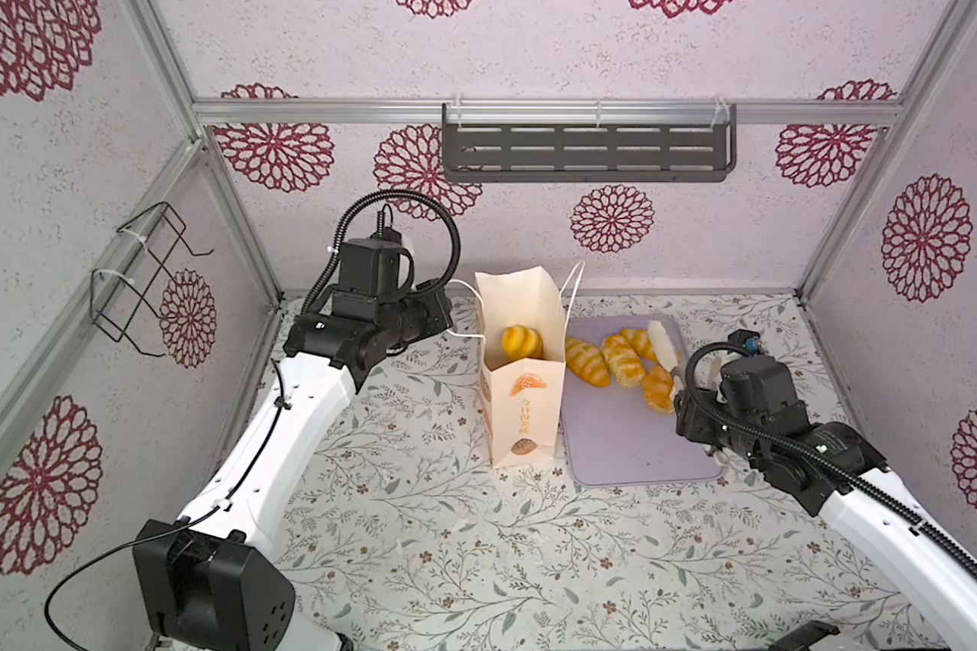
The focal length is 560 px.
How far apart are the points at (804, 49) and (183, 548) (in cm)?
105.3
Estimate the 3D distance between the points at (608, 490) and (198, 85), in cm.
95.1
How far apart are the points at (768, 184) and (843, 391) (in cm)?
44.1
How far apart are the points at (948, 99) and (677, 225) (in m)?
0.464
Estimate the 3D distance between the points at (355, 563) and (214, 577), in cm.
49.0
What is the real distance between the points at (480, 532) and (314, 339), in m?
0.487
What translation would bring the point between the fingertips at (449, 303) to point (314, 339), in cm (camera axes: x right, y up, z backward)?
-10.0, -5.5, 25.9
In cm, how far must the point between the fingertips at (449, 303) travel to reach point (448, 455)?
31.2
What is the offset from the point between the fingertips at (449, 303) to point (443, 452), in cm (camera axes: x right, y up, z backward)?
-3.2, -24.8, -19.0
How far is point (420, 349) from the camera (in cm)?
114.4
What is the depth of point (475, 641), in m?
0.801
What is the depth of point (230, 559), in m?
0.410
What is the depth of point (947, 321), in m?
0.890
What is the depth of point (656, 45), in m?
0.882
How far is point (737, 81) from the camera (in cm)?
92.5
